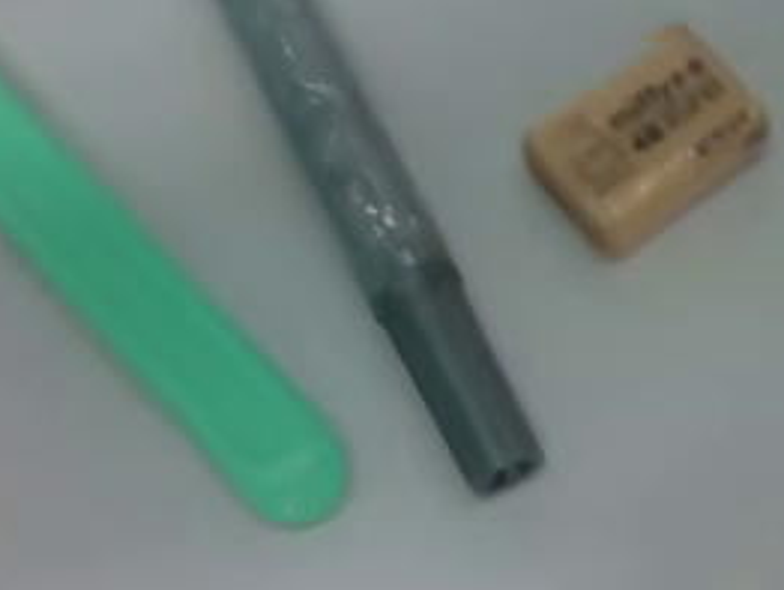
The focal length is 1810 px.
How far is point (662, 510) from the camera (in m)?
0.255
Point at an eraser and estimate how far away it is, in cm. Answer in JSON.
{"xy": [656, 139], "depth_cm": 26.7}
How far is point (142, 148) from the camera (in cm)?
27.8
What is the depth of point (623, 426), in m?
0.260
